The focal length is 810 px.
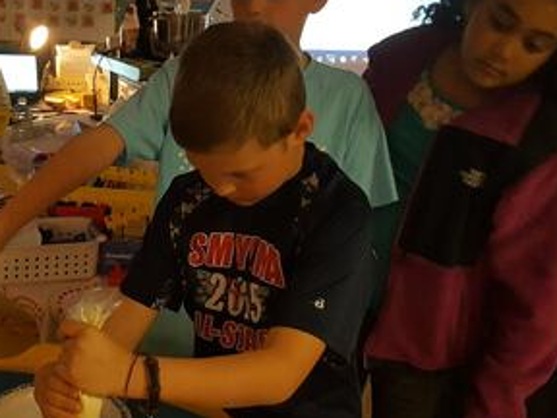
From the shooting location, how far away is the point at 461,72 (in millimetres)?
1685

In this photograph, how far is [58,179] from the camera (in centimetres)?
149

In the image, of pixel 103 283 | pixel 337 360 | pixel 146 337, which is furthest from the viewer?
pixel 103 283

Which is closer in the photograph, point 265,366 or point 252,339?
point 265,366

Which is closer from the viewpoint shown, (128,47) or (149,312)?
(149,312)

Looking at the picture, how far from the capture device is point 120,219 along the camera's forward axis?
7.69 feet

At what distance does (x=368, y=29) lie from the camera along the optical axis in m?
4.87

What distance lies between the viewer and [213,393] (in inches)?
40.9

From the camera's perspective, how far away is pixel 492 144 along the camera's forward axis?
1498 mm

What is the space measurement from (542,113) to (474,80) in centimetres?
14

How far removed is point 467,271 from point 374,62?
1.76 feet

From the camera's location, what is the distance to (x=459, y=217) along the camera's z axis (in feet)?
4.99

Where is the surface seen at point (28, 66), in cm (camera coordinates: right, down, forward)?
(-123, -70, 390)

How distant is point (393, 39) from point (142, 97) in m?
0.60

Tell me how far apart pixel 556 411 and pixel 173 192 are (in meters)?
0.93

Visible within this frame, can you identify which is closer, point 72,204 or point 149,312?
point 149,312

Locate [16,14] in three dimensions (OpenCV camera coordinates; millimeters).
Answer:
(-1382, -1028, 4183)

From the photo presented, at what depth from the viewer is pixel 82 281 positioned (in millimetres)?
2219

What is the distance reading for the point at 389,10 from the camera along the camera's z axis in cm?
488

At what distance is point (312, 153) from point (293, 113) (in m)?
0.19

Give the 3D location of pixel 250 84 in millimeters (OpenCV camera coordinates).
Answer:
(-38, -164, 1072)

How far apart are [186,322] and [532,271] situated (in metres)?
0.65

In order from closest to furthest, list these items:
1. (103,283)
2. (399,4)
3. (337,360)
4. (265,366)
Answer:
(265,366), (337,360), (103,283), (399,4)
